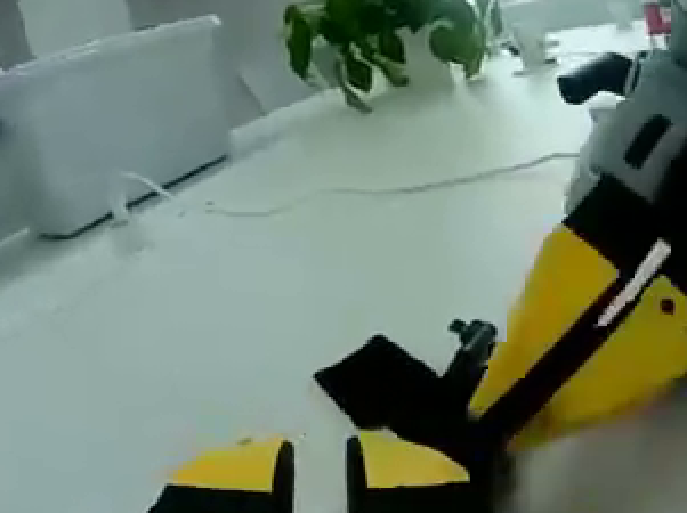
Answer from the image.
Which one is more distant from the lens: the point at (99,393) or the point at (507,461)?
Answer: the point at (99,393)
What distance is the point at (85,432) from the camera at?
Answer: approximately 198 mm
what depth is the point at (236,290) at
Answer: approximately 302 mm
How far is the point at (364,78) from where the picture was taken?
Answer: approximately 914 mm
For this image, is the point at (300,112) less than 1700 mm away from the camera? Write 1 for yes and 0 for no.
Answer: 1
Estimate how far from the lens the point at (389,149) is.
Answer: approximately 534 mm
